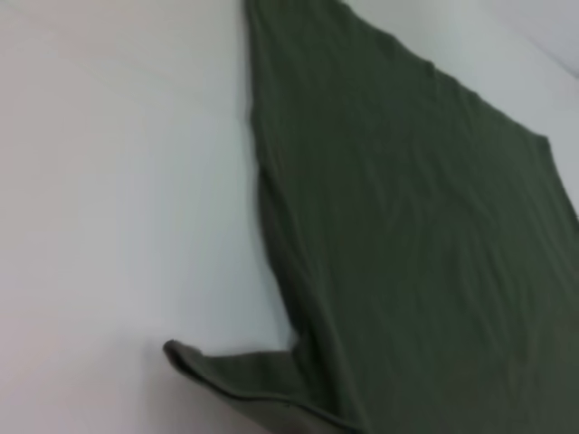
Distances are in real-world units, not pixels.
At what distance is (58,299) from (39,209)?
0.046m

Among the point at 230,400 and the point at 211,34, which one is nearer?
the point at 230,400

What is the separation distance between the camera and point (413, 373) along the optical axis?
365 mm

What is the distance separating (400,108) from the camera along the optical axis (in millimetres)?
565

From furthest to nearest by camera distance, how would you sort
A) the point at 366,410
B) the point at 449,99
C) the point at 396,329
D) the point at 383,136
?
the point at 449,99 > the point at 383,136 > the point at 396,329 > the point at 366,410

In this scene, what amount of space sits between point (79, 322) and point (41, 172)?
7.9 centimetres

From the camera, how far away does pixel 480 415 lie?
0.387 meters

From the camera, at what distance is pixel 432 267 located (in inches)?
17.68

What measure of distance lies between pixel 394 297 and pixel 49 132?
9.83 inches

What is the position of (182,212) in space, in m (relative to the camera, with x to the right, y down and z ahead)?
(-0.058, -0.004, 0.318)

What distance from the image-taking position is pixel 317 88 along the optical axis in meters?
0.483

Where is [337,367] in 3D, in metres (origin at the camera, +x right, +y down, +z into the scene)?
(0.032, 0.086, 0.322)

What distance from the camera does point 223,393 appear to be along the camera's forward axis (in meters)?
0.268

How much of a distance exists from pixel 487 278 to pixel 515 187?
0.195 metres

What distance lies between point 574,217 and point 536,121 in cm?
19.6

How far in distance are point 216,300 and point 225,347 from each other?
27 millimetres

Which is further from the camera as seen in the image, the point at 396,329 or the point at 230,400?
the point at 396,329

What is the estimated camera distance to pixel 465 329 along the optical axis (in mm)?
431

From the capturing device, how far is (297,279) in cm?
34.2

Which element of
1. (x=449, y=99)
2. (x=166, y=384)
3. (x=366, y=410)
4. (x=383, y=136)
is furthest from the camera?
(x=449, y=99)

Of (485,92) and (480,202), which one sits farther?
(485,92)

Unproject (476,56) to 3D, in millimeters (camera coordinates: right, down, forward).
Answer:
(285, -243, 823)

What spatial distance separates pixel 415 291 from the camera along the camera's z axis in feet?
1.366
